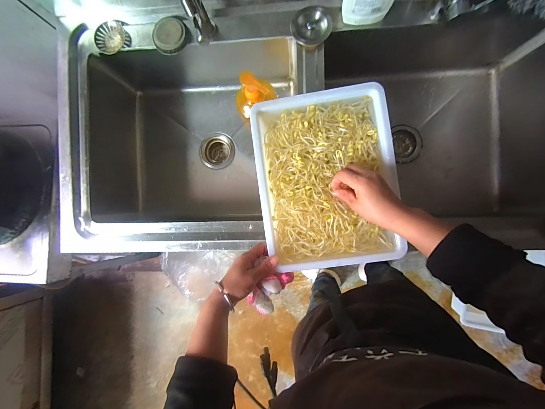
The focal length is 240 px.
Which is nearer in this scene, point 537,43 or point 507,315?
point 507,315

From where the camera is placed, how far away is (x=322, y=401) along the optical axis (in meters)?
0.20

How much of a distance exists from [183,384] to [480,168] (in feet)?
2.81

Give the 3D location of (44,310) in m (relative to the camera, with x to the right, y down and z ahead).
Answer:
(-1.066, 0.496, 1.103)

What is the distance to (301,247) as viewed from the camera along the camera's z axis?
442 mm

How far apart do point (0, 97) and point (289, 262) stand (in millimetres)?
1410

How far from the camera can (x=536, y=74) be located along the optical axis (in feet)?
1.78

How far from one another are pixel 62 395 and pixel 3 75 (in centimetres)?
145.9

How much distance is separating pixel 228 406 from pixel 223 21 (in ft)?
2.36

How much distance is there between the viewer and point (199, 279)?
1.03m

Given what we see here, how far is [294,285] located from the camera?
4.139ft

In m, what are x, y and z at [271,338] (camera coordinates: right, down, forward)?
(-0.003, 0.707, 1.243)

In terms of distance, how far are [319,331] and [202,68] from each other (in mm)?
747

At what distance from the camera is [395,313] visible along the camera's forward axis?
1.610 feet

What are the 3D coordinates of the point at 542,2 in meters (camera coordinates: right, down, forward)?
(0.519, -0.388, 0.451)

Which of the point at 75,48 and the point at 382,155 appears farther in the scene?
the point at 75,48

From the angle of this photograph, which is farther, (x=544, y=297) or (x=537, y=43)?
(x=537, y=43)

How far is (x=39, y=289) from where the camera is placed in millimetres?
1062

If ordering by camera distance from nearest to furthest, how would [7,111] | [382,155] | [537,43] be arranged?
[382,155]
[537,43]
[7,111]

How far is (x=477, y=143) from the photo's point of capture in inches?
25.89

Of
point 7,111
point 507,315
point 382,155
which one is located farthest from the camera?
point 7,111

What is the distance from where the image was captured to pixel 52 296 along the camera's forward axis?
3.678 feet

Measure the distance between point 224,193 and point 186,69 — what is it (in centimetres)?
37.2
